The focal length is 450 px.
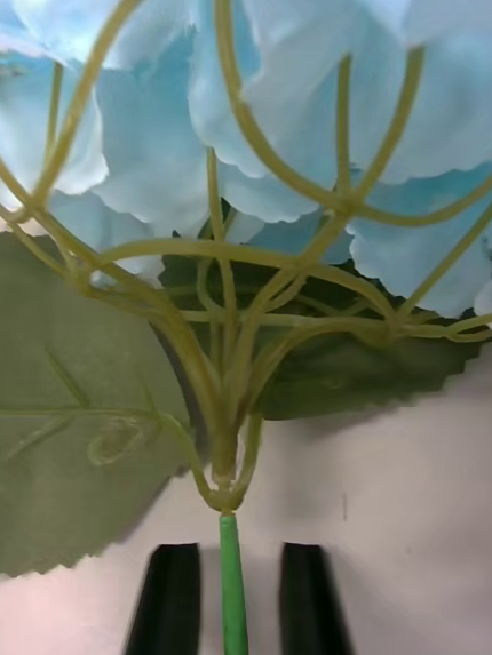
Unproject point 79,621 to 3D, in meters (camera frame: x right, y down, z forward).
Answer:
(-0.043, 0.076, 0.113)

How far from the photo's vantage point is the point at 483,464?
0.351 feet

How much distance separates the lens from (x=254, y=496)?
11.3 cm

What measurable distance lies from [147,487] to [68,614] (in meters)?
0.04

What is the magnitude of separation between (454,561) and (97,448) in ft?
0.31

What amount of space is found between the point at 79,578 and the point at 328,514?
0.07 meters

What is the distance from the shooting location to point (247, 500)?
0.11 meters

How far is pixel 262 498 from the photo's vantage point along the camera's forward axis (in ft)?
0.37

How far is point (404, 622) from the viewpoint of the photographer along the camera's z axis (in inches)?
4.11

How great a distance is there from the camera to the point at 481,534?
0.344ft

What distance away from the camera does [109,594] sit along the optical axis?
0.11m

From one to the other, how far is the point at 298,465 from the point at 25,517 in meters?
0.07

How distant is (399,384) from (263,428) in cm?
3.6

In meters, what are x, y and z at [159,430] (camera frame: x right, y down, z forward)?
(-0.023, 0.027, 0.118)

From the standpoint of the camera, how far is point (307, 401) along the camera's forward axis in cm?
11.3

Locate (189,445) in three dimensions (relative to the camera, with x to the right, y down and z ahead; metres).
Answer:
(-0.015, 0.031, 0.116)

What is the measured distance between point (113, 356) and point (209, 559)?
0.06 meters

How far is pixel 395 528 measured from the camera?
10.7cm
